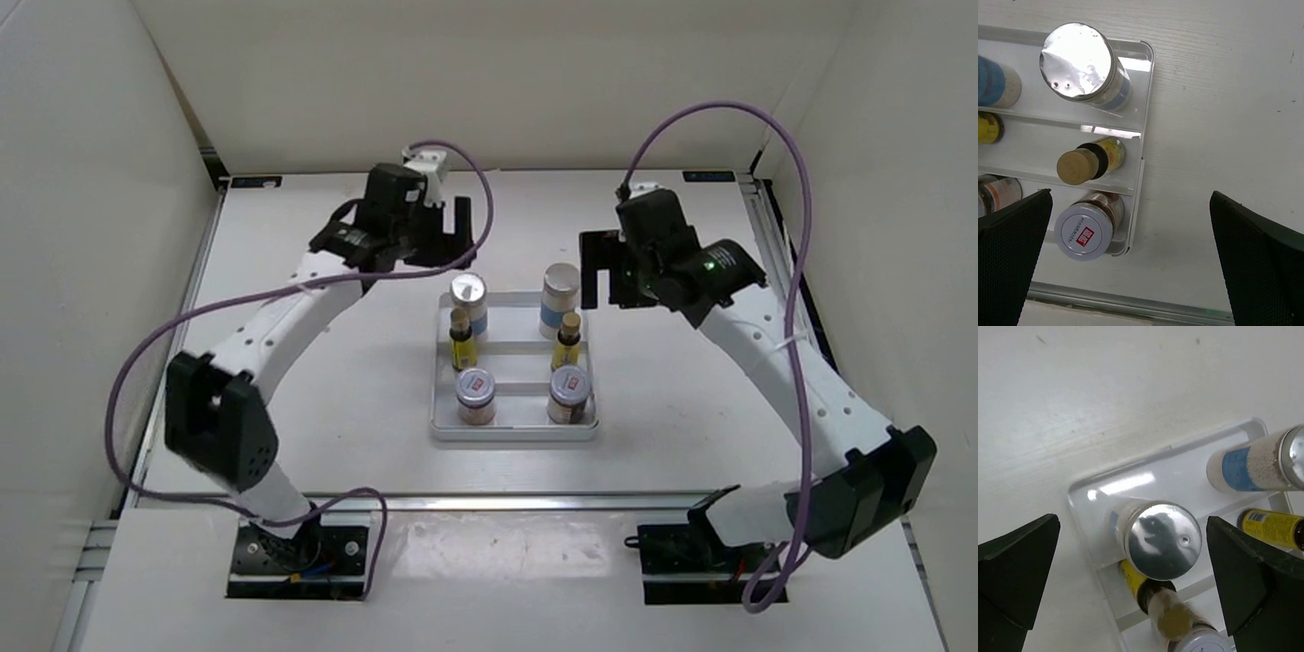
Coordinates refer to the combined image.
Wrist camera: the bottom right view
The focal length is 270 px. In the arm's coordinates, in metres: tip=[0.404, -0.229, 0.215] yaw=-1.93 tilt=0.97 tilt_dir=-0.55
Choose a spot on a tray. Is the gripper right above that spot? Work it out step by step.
Tray: pixel (1081, 503)
Spot straight below the gripper: (1098, 514)
Error right in the image: about -0.021 m
Error up in the image: about 0.013 m
Image right, in the arm's axes = (cos(yaw), sin(yaw)) = (cos(-1.93), sin(-1.93)) = (-0.352, -0.936)
Image up, in the arm's axes = (-sin(yaw), cos(yaw)) = (0.936, -0.352)
Move = error right * image right + error up * image up = -0.021 * (-0.352, -0.936) + 0.013 * (0.936, -0.352) = (0.020, 0.015) m
New position = tip + move = (0.404, -0.229) + (0.020, 0.015) = (0.424, -0.214) m
Distance to move = sqrt(0.020^2 + 0.015^2) = 0.025 m
Lined up (within 0.02 m)? 0.025 >= 0.02, so no
